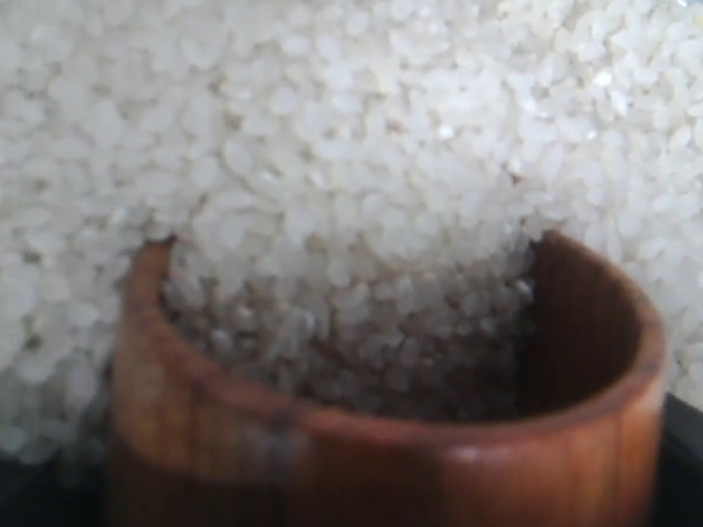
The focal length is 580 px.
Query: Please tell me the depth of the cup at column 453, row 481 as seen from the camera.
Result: About 5.8 cm from the camera.
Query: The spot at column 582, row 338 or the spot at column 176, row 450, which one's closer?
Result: The spot at column 176, row 450 is the nearer one.
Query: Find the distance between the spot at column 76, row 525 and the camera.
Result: Maybe 8.0 cm.
